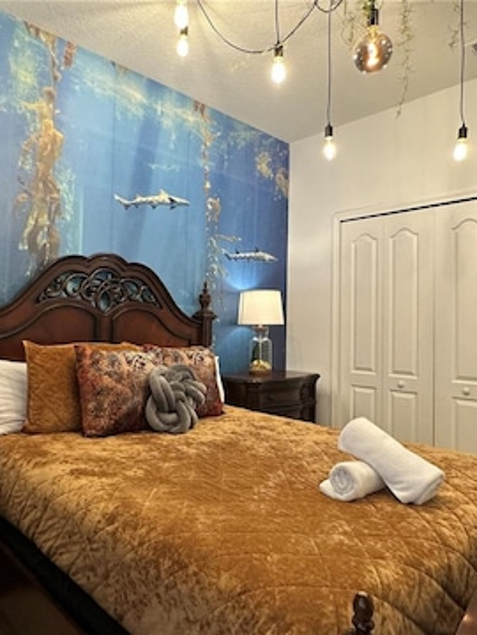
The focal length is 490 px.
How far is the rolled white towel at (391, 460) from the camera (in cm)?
148.5
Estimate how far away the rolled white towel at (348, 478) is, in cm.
147.4
